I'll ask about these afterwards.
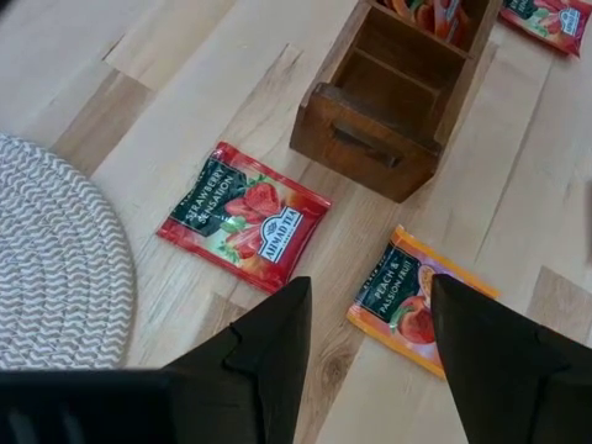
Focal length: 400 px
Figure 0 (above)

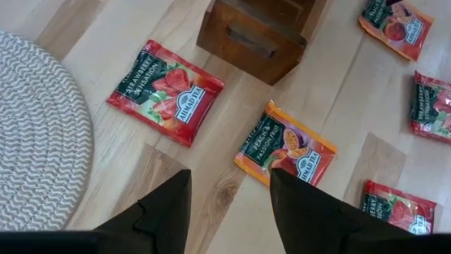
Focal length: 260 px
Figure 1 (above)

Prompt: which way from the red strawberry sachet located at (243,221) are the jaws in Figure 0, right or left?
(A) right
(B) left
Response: A

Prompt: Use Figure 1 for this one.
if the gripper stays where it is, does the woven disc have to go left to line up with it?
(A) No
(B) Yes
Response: A

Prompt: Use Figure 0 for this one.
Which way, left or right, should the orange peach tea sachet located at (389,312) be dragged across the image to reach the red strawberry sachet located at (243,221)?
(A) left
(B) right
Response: A

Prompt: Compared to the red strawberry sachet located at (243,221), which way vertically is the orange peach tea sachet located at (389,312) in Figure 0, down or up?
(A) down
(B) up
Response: A

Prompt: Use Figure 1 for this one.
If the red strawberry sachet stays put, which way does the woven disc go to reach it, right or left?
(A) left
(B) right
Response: B

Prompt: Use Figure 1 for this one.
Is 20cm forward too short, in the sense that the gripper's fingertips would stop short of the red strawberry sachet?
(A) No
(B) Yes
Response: A

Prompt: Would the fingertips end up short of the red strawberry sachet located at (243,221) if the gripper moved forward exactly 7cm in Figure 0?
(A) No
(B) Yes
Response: B

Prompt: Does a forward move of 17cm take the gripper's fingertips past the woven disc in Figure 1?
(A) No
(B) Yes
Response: B

